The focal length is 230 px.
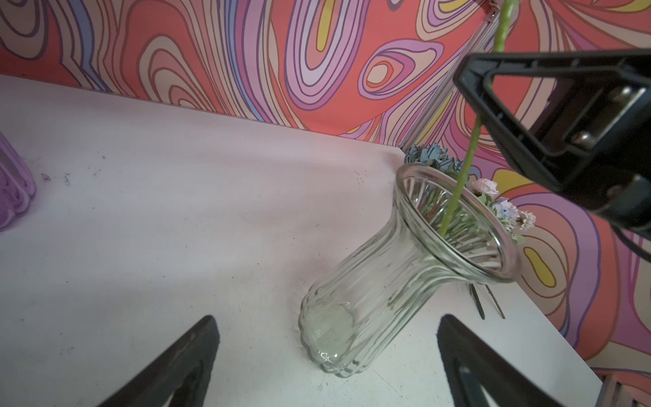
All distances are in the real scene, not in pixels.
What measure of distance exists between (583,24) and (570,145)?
67.1 cm

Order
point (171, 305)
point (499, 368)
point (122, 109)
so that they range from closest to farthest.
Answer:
point (499, 368) < point (171, 305) < point (122, 109)

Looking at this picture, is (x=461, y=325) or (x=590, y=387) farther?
(x=590, y=387)

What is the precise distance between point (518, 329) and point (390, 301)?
0.436 m

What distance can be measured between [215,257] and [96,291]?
0.353 ft

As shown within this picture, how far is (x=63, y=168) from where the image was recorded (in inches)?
11.16

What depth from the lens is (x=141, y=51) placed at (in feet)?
1.354

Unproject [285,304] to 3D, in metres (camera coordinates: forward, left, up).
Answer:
(0.286, 0.053, -0.123)

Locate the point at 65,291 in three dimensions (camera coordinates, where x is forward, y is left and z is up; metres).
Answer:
(0.210, 0.243, -0.079)

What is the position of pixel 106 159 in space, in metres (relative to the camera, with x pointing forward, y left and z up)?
(0.315, 0.308, 0.052)

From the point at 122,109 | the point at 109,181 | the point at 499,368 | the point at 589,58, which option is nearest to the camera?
the point at 499,368

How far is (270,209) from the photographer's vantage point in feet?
1.251

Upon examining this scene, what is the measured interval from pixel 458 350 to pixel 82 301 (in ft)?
1.002

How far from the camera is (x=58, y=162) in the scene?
28.5 centimetres

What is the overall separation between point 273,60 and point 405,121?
19.58 inches

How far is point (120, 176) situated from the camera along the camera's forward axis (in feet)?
1.010

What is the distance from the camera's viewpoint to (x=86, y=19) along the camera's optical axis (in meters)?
0.363

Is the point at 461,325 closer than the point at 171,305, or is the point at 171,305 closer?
the point at 461,325

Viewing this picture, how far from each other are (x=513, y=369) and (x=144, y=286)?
11.89 inches

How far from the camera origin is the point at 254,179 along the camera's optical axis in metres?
0.412

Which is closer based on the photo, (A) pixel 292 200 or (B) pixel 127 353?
(B) pixel 127 353

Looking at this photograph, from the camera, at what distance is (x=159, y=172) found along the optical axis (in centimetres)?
33.8

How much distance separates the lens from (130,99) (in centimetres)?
41.7
